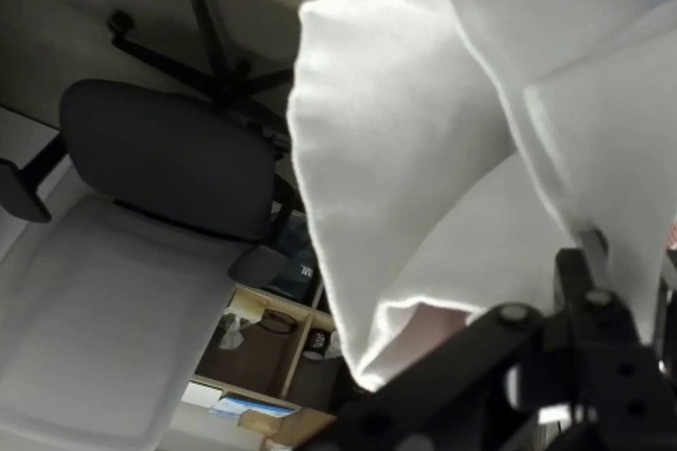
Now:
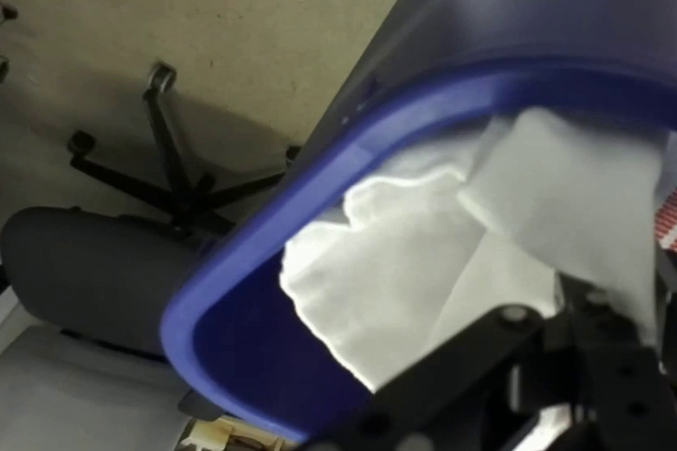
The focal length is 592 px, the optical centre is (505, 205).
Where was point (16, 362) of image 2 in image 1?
[79, 225]
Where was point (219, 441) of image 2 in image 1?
[256, 313]
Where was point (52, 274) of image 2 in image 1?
[107, 146]
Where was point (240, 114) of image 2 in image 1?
[278, 0]
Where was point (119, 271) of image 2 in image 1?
[170, 146]
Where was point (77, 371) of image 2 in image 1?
[132, 239]
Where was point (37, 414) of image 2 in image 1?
[99, 274]
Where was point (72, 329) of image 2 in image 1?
[125, 200]
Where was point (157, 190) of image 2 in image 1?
[196, 74]
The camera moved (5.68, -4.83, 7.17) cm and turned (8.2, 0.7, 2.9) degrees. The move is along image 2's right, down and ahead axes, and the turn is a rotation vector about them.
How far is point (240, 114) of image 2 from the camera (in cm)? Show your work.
Same point in image 1: (278, 0)
Lens distortion: small
With the camera's turn undone = (278, 0) rotated by (-8.2, -0.7, -2.9) degrees = (270, 102)
Disparity in x = 270 - 240 = 30 px
Pixels from centre = 270 - 505 = -235 px
Depth = (focal length * move right - pixels from centre * move ahead) / disparity = (592 * 5.68 - (-235) * 7.17) / 30 = (3362.56 - (-1684.95)) / 30 = 5047.51 / 30 = 168.3 cm
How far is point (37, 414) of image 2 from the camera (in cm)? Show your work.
Same point in image 1: (99, 274)
Lens distortion: small
With the camera's turn undone = (99, 274) rotated by (-8.2, -0.7, -2.9) degrees = (82, 385)
Disparity in x = 82 - 37 = 45 px
Pixels from centre = 82 - 505 = -423 px
Depth = (focal length * move right - pixels from centre * move ahead) / disparity = (592 * 5.68 - (-423) * 7.17) / 45 = (3362.56 - (-3032.91)) / 45 = 6395.47 / 45 = 142.1 cm
